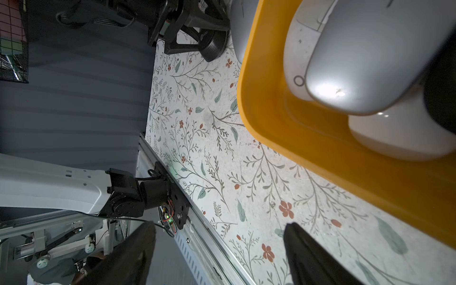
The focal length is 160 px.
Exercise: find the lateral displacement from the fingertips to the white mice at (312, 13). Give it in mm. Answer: right: 74 millimetres
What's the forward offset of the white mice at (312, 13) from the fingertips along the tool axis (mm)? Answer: ~98 millimetres
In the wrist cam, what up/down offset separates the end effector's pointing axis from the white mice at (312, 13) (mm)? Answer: up: 116 millimetres
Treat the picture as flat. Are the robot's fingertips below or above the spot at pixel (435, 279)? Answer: above
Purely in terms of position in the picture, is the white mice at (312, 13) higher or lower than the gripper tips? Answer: higher
